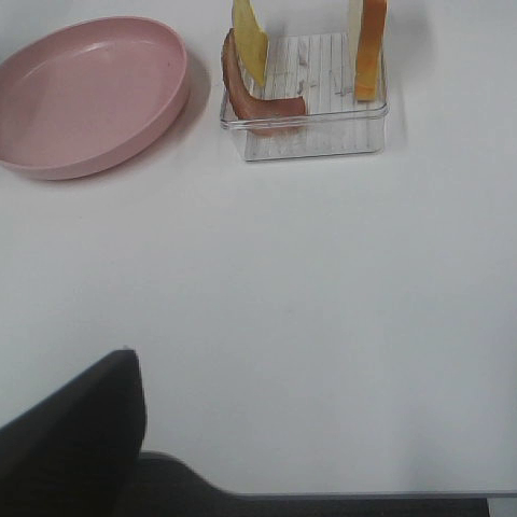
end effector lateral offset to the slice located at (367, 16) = 0.041m to the right
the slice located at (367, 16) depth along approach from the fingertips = 0.348m
